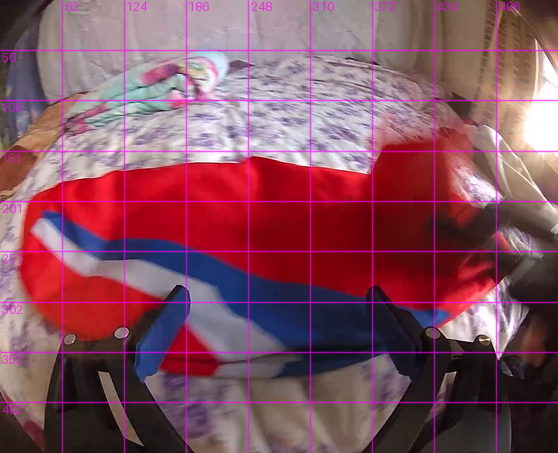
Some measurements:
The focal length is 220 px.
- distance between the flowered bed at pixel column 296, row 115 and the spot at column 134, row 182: 32.4 cm.
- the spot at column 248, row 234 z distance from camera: 14.8 cm.
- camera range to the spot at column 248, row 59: 62.4 cm.
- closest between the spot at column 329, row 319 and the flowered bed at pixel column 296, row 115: The spot at column 329, row 319.
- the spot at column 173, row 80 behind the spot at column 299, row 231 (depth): 17.4 cm.
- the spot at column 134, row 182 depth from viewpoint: 15.3 cm.
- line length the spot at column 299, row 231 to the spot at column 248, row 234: 3.7 cm.
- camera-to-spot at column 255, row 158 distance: 20.9 cm.
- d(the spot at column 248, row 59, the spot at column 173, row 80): 46.2 cm.
